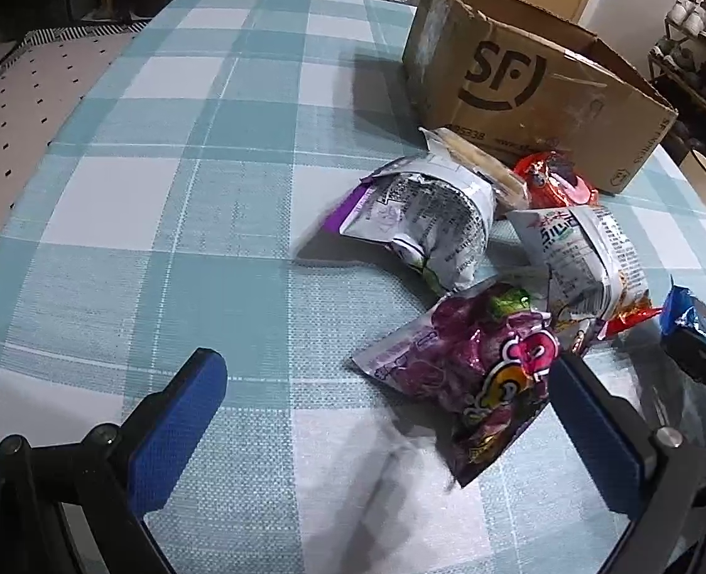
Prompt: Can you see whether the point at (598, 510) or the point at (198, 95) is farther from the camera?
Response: the point at (198, 95)

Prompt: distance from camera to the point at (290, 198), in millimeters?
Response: about 219mm

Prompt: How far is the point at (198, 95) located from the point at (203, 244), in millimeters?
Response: about 151mm

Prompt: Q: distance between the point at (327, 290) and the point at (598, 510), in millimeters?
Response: about 184mm

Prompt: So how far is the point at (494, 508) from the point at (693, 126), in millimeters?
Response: about 1829mm

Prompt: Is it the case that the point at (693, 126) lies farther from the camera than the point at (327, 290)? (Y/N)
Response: Y

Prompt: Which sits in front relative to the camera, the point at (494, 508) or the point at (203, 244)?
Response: the point at (494, 508)

